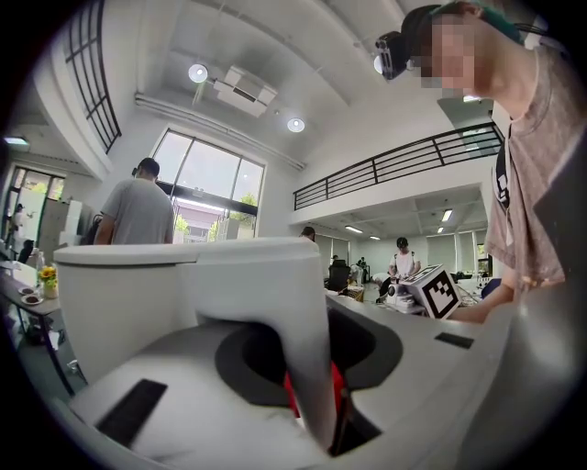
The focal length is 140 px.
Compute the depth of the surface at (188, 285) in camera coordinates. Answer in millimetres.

66mm.

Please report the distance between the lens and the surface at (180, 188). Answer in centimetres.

The surface at (180, 188) sits about 259.5cm away.

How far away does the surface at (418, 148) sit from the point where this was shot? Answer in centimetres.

209.3cm from the camera.

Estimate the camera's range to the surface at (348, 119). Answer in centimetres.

I'd say 341.2cm.

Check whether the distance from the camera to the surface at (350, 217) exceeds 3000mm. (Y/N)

Y

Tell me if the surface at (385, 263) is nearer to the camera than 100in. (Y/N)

N

